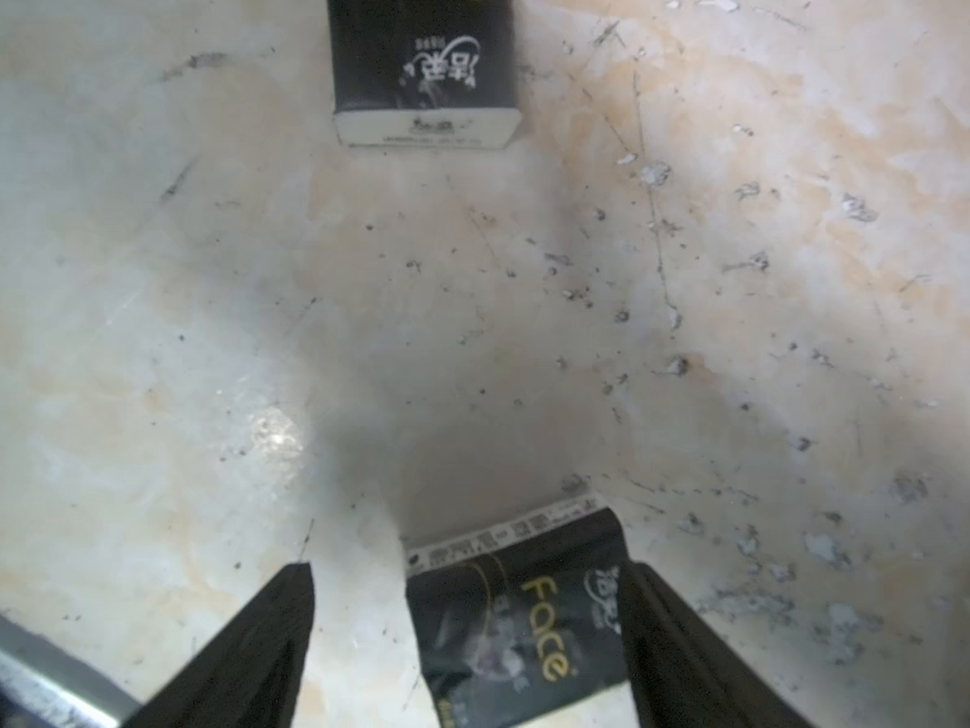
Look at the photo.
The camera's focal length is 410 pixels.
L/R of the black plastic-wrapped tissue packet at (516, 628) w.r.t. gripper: Right.
